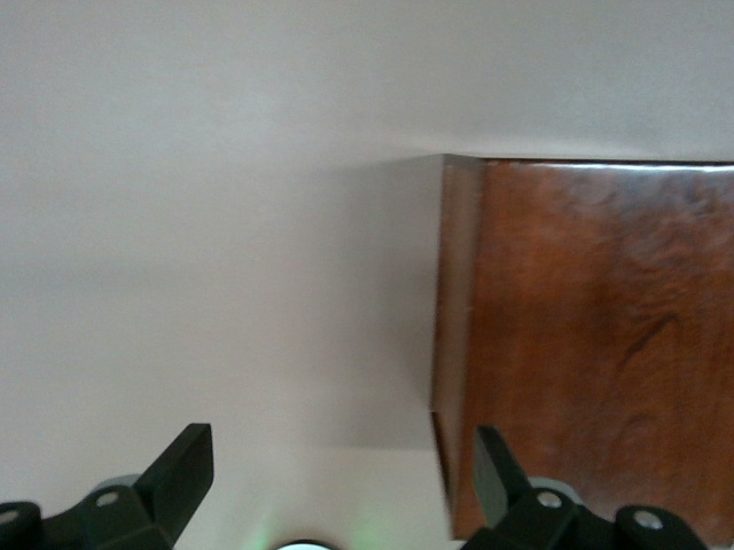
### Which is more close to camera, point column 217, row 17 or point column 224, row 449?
point column 217, row 17

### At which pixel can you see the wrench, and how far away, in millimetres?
no wrench in view

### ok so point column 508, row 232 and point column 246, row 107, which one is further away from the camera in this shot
point column 246, row 107

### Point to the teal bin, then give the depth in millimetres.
not visible

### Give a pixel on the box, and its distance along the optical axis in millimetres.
column 596, row 345, 351mm

